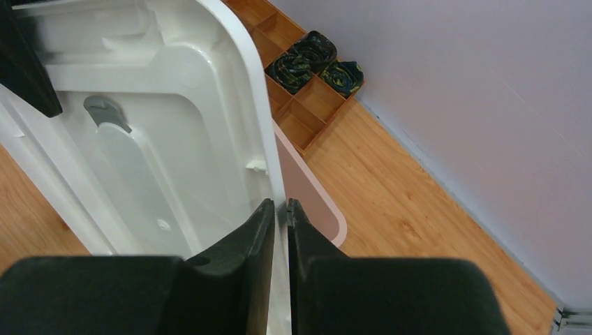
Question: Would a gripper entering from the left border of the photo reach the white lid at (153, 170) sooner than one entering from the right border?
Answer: Yes.

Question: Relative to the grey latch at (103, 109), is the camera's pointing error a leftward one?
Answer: No.

